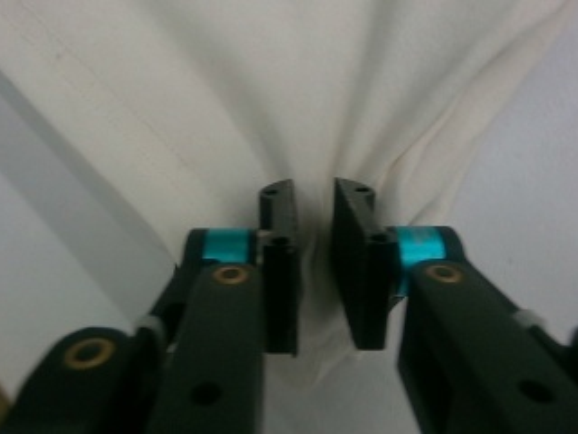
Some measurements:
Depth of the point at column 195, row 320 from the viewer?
About 57 millimetres from the camera.
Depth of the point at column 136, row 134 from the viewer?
About 129 millimetres from the camera.
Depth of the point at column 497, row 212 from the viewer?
About 119 millimetres from the camera.
